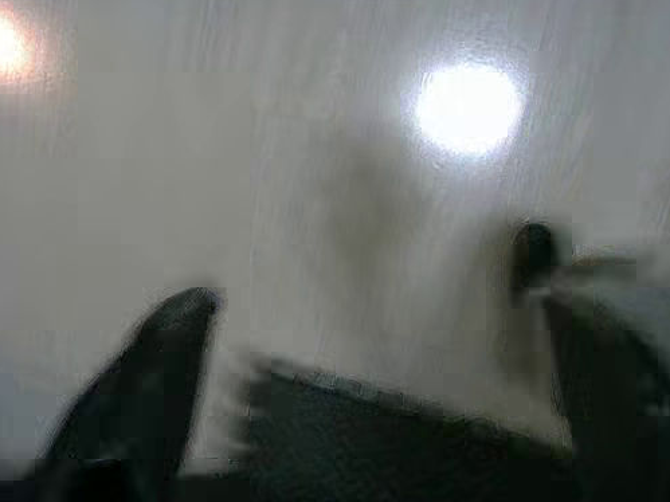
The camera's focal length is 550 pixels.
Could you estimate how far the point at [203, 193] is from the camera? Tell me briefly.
Seen from the camera, the point at [203, 193] lies at a depth of 606 millimeters.
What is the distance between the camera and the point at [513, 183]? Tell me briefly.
Seen from the camera, the point at [513, 183] lies at a depth of 556 millimeters.
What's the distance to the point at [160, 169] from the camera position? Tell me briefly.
In camera coordinates, the point at [160, 169] has a depth of 607 millimeters.
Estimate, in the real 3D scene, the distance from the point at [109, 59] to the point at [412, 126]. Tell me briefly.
Taking depth into account, the point at [109, 59] and the point at [412, 126] are 337 millimeters apart.
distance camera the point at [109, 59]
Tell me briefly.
Looking through the camera, the point at [109, 59] is about 588 millimeters away.
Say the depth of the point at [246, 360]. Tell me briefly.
The point at [246, 360] sits 636 millimeters from the camera.
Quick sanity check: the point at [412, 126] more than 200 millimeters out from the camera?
yes
